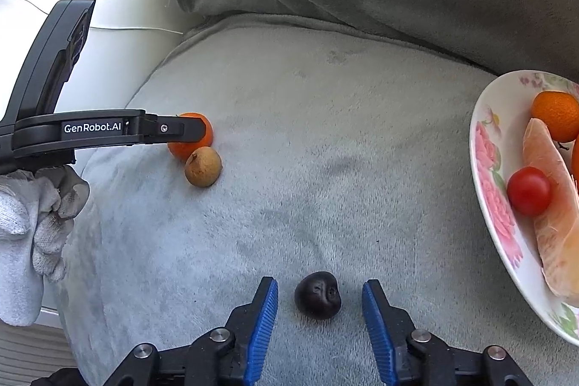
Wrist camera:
From the camera's view, the space between the dark plum at (318, 294) and the tan fruit at (204, 166) lies on which side of the tan fruit at (204, 166), right or left?
1. right
2. left
=> 1.
Suppose the tan fruit at (204, 166) is moved to where the dark plum at (318, 294) now sits. Which way does it go in the image, left or right?
1. right
2. left
=> 1.
